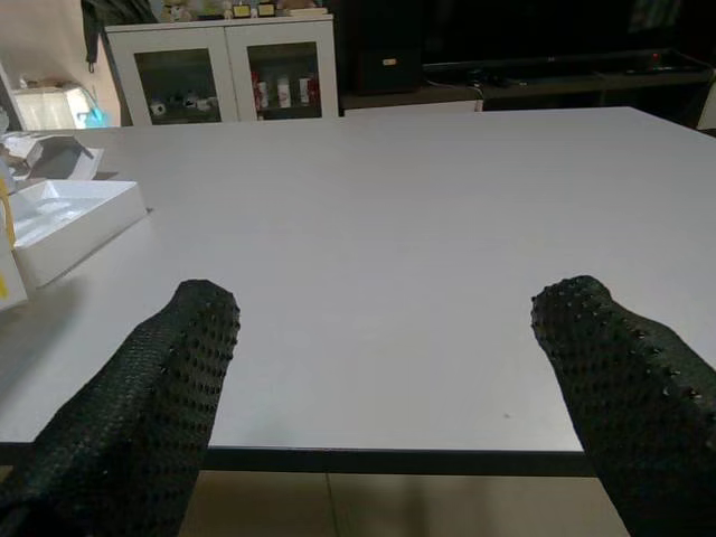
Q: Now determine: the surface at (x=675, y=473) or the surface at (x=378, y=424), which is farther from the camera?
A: The surface at (x=378, y=424) is further.
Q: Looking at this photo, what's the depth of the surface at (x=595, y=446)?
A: Around 8.1 cm.
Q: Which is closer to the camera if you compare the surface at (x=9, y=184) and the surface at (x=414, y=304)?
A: That's the surface at (x=414, y=304).
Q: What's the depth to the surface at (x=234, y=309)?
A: It's 9.9 cm away.
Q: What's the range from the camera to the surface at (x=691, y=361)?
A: 6.7 cm from the camera.
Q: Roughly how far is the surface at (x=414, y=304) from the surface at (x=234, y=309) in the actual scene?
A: Approximately 17.8 cm.
